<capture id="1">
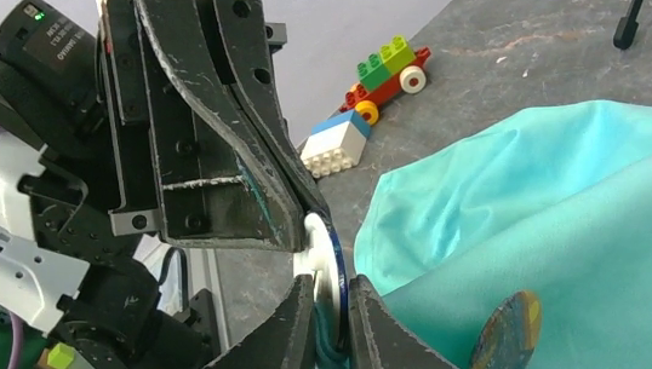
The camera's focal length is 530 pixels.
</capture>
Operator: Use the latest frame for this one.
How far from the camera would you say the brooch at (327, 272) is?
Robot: 14.0 centimetres
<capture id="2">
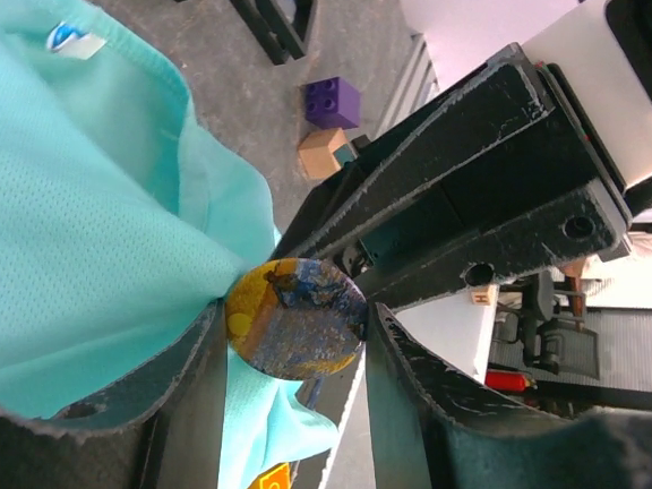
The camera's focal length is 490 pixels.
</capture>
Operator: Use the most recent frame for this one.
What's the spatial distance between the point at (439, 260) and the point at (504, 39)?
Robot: 60.3 centimetres
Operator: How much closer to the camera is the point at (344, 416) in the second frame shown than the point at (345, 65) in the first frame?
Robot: 28.5 centimetres
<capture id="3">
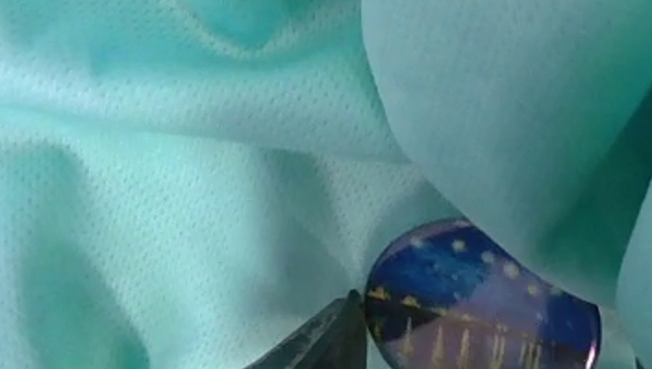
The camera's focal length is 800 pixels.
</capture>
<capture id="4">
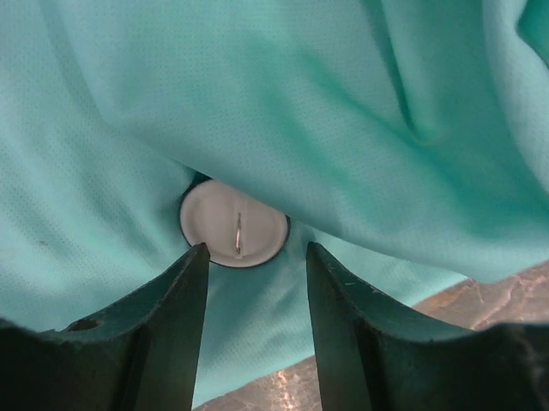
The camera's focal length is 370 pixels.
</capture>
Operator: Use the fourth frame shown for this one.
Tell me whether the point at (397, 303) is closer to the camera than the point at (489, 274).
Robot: Yes
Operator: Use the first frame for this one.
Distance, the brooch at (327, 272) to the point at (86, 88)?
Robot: 19.3 centimetres
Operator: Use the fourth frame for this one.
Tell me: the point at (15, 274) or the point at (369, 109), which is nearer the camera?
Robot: The point at (369, 109)
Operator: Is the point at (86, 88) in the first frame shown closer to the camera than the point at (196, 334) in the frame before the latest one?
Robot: No
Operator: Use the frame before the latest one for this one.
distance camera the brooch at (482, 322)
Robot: 13.6 centimetres
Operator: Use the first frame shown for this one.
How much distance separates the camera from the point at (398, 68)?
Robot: 57.9 centimetres
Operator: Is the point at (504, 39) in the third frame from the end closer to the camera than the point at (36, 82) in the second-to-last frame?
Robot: No
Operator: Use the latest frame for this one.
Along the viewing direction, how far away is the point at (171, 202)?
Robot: 14.4 centimetres
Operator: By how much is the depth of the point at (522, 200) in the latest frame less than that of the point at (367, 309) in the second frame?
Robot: 3.2 centimetres
